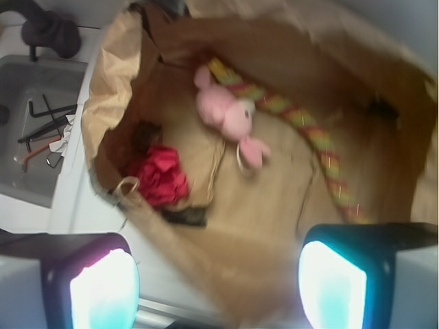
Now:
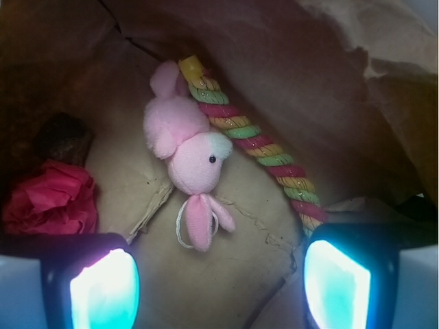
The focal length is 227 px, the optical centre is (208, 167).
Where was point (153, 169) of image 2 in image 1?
[207, 138]
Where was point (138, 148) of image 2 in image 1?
[193, 128]
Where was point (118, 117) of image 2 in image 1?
[173, 113]
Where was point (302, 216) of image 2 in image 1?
[309, 134]
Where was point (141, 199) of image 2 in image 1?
[206, 158]
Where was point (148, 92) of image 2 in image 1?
[188, 91]
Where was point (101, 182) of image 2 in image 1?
[178, 156]
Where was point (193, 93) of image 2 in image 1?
[220, 80]
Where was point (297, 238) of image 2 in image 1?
[310, 151]
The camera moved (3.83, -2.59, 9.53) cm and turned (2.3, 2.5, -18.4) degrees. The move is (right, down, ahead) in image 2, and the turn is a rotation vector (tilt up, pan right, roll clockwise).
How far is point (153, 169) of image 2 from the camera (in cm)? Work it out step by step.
Same point in image 1: (207, 138)
Lens distortion: small
Without the rotation = (207, 138) rotated by (-2.3, -2.5, 18.4) degrees = (205, 147)
Parallax in x = 205 - 153 = 52 px
Pixels from centre = 205 - 208 = -3 px
Depth = (focal length * move right - pixels from centre * move ahead) / parallax = (227 * 3.83 - (-3) * 9.53) / 52 = (869.41 - (-28.59)) / 52 = 898 / 52 = 17.3 cm
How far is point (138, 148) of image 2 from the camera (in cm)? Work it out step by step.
Same point in image 1: (193, 128)
Lens distortion: small
Without the rotation = (193, 128) rotated by (-2.3, -2.5, 18.4) degrees = (195, 133)
Parallax in x = 195 - 138 = 57 px
Pixels from centre = 195 - 208 = -13 px
Depth = (focal length * move right - pixels from centre * move ahead) / parallax = (227 * 3.83 - (-13) * 9.53) / 57 = (869.41 - (-123.89)) / 57 = 993.3 / 57 = 17.4 cm
